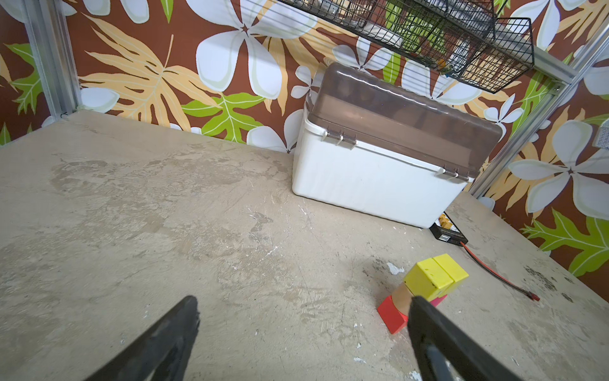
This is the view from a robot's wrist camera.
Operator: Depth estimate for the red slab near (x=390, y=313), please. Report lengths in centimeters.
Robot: Looks like 25.3 centimeters.
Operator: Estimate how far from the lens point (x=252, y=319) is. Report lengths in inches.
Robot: I'd estimate 8.6 inches.
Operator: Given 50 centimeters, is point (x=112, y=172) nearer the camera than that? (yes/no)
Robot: yes
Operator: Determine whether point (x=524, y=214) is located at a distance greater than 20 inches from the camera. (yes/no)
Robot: yes
